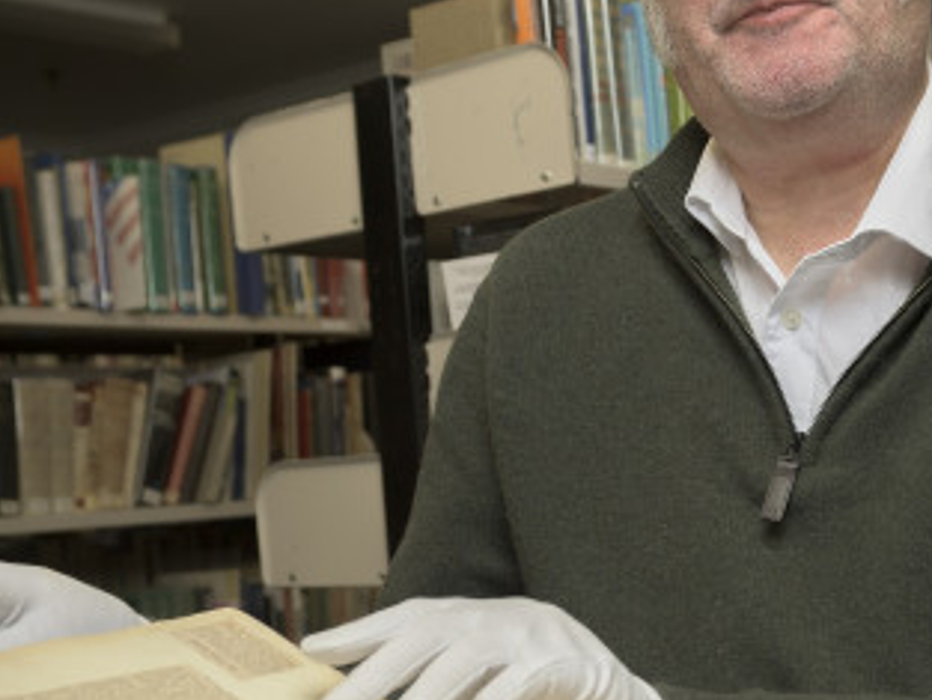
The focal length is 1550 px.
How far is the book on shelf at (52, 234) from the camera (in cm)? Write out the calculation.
Edge pixels: (44, 165), (57, 307)
Physical span: about 33.7 cm
Apparent span = sqrt((57 - 44)^2 + (307 - 165)^2) = 143 px
Distance from the camera = focal length * physical span / apparent span = 1550 * 33.7 / 143 = 365.3 cm
